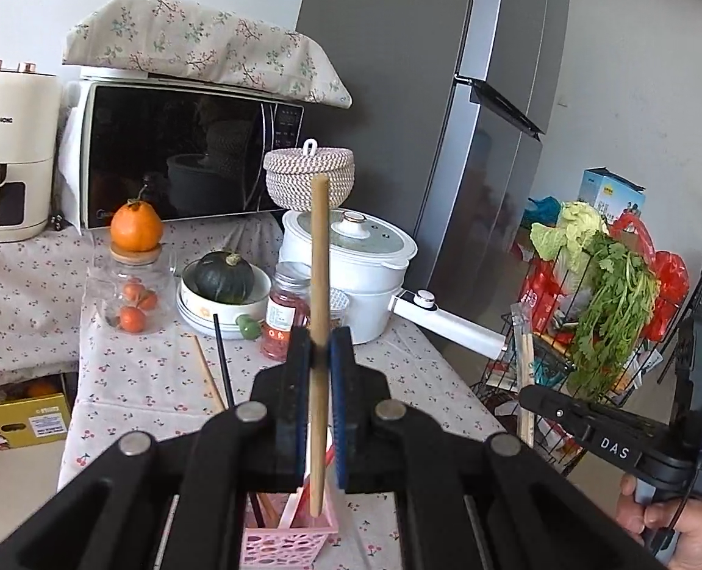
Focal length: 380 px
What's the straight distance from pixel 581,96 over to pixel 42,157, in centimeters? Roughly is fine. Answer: Around 325 cm
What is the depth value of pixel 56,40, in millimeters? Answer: Around 487 mm
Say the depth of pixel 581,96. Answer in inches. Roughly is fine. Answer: Around 90 in
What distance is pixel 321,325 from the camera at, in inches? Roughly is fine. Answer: Around 5 in
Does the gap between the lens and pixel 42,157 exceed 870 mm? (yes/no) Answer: No
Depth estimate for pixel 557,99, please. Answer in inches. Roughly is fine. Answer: Around 95 in
